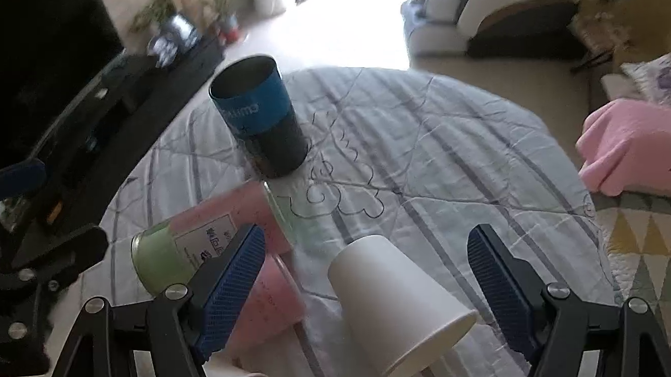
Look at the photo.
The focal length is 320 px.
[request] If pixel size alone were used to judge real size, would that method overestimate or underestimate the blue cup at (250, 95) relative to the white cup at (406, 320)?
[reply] underestimate
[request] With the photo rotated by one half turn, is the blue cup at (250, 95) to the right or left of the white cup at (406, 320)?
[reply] right
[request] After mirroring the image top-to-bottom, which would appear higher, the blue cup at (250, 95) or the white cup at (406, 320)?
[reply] the white cup
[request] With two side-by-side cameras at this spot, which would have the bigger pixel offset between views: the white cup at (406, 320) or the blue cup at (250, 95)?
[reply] the white cup
